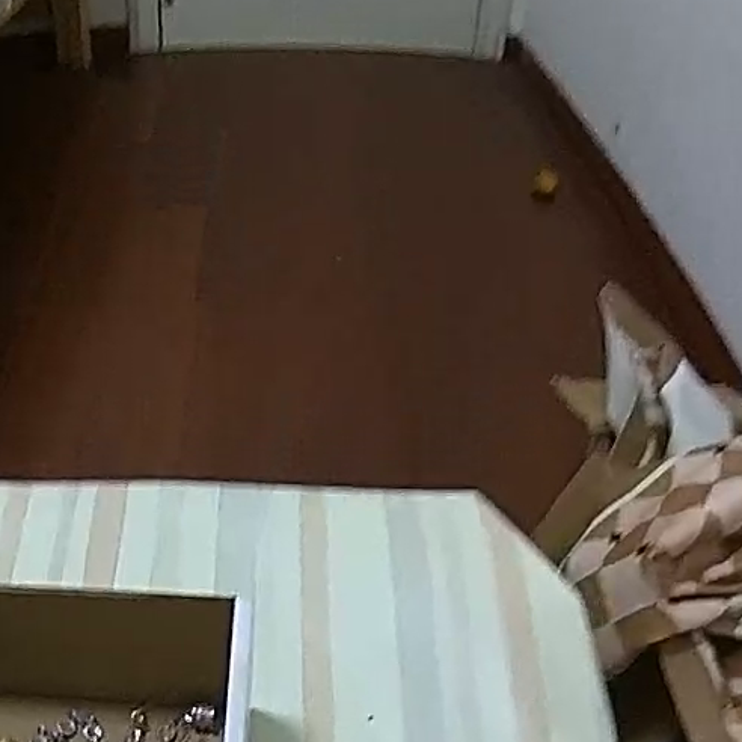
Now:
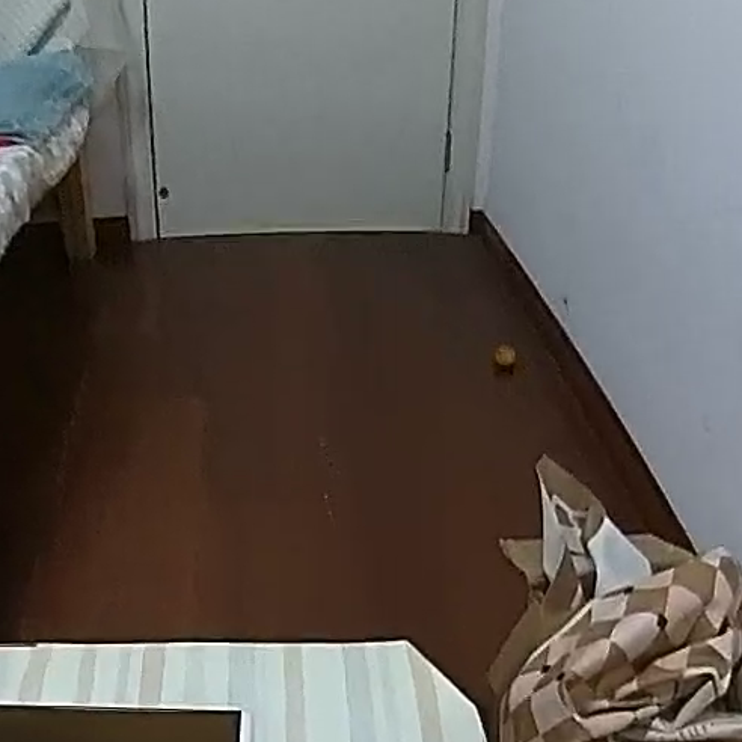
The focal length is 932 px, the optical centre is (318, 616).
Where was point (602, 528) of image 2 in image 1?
[677, 373]
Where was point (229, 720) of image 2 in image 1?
[218, 610]
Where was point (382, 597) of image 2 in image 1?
[414, 433]
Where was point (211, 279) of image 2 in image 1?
[218, 90]
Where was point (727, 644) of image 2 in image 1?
out of view
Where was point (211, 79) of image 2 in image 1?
out of view
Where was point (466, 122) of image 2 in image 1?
out of view
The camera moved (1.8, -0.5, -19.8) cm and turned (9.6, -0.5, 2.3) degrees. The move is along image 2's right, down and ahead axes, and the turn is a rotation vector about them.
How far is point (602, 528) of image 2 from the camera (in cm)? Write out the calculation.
Same point in image 1: (677, 373)
Lens distortion: too large to triangulate
Depth ≈ 108.3 cm
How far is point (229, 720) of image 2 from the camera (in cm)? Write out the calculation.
Same point in image 1: (218, 610)
Lens distortion: small
With the camera's turn undone = (218, 610) rotated by (-9.6, 0.5, -2.3) degrees = (228, 771)
Shift in y = 771 − 720 = 51 px
Pixels from centre = 771 − 616 = 155 px
Depth = (focal length × move down − pixels from centre × move ahead) / shift = (932 × (-0.5) − 155 × (-19.8)) / 51 = (-466 − (-3069)) / 51 = 2603 / 51 = 51.0 cm
